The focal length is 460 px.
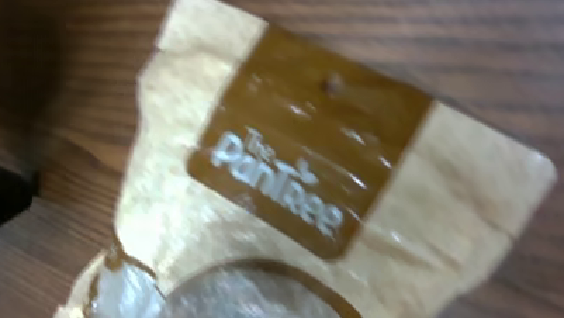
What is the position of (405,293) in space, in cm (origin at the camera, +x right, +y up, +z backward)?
(4.7, -5.2, -17.6)

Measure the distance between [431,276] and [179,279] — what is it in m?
0.096

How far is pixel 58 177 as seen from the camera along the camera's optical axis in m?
0.238

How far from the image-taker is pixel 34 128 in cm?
24.0

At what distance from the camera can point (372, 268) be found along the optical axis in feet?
0.571

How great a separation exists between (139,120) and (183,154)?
0.048m

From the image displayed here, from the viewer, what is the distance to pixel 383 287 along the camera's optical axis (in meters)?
0.177

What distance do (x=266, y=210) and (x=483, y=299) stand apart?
0.084 metres

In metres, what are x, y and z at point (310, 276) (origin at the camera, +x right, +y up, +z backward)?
(0.010, -0.044, -0.168)

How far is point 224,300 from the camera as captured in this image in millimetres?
171

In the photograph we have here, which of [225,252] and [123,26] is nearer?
[225,252]

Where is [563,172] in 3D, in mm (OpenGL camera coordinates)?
(89, -5, -153)

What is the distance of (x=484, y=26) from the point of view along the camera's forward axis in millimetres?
157

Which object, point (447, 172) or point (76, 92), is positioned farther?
point (76, 92)

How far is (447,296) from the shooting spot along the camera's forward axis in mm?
170

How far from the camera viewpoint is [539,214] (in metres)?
0.157

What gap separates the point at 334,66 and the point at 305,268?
0.246ft

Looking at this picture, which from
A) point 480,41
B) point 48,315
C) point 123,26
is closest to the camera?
point 480,41

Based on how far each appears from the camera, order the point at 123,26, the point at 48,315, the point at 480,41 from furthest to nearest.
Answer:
the point at 48,315 → the point at 123,26 → the point at 480,41

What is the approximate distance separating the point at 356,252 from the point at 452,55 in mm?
76

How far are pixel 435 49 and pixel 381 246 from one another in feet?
0.238

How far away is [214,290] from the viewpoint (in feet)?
0.564

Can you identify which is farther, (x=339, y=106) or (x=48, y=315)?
(x=48, y=315)
